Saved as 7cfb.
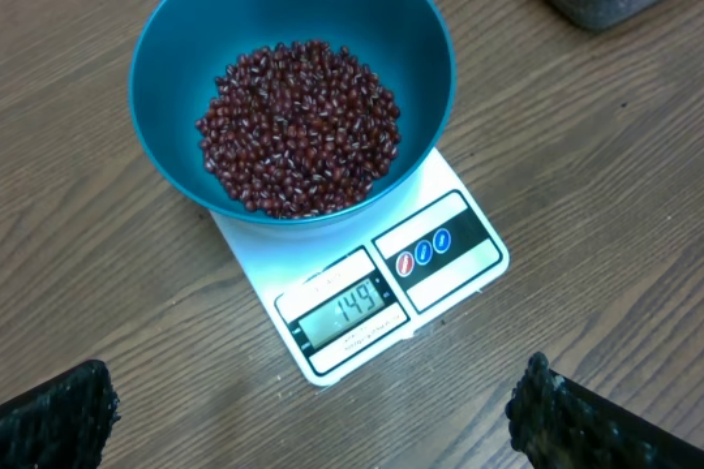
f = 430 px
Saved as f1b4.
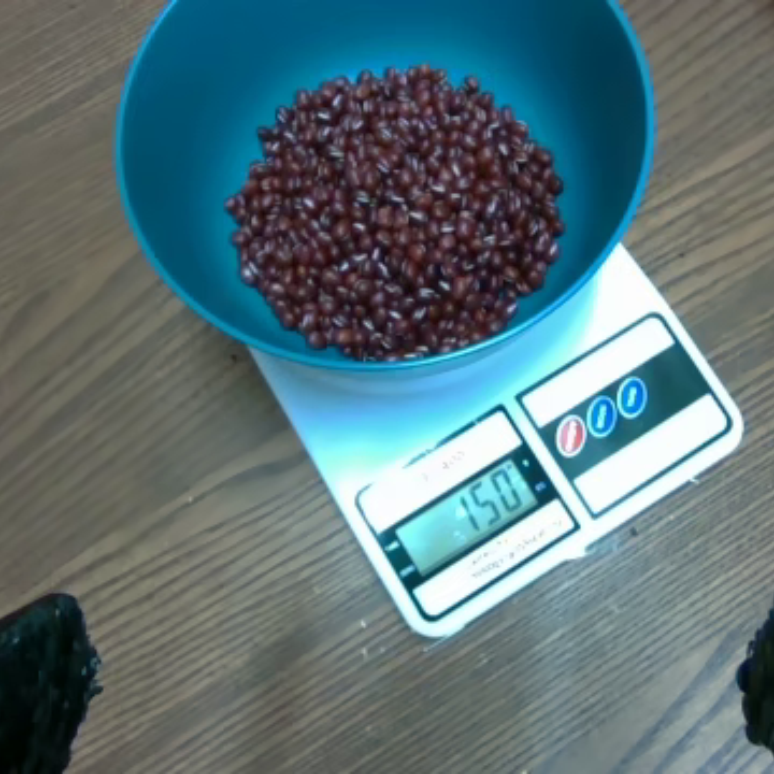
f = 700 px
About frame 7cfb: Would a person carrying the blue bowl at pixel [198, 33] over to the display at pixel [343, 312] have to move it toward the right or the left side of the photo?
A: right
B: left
A
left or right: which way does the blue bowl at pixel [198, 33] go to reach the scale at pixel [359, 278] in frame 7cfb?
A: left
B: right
B
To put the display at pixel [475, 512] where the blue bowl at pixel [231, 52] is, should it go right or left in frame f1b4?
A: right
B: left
B
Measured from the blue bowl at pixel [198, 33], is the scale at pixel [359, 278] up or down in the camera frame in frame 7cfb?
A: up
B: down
B
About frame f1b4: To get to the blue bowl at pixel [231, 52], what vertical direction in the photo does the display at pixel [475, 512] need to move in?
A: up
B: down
A
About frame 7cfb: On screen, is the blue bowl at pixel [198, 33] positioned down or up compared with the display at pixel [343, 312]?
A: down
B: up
B
